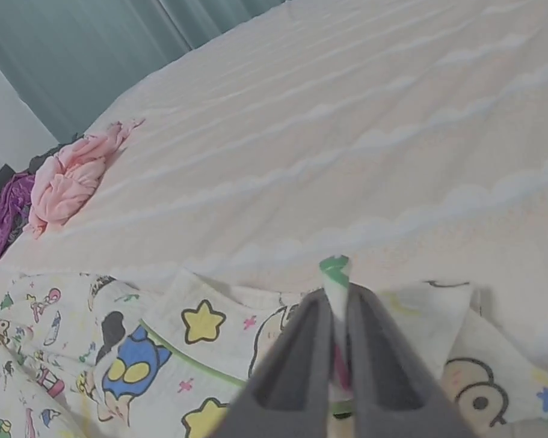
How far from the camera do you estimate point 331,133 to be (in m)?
0.250

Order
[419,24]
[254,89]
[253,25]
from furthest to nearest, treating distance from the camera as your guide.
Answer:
[253,25], [254,89], [419,24]

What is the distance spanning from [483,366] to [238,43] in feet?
3.004

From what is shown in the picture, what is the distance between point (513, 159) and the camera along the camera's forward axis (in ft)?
0.457

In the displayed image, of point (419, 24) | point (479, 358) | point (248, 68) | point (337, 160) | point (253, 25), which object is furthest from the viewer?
point (253, 25)

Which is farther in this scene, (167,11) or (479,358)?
(167,11)

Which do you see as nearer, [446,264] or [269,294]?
[446,264]

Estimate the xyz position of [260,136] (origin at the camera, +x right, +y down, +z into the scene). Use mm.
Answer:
(-15, -85, 321)

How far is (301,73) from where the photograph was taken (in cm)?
38.3

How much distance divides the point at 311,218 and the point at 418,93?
136 mm

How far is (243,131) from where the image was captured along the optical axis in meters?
0.351

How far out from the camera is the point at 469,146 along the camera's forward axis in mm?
162

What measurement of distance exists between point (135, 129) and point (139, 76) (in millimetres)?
1287

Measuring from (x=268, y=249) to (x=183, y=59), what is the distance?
1.227 metres

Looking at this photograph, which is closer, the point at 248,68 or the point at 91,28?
the point at 248,68

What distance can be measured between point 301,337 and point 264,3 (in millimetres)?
1594

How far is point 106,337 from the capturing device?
0.723ft

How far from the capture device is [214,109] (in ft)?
1.546

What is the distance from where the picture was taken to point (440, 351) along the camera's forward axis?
96 millimetres

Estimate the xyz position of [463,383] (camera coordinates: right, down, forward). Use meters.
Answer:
(0.056, 0.056, 0.086)

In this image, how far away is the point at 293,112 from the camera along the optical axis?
12.41 inches

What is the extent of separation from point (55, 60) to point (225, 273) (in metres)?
2.322

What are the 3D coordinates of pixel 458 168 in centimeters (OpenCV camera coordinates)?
(10.6, -2.5, 16.0)
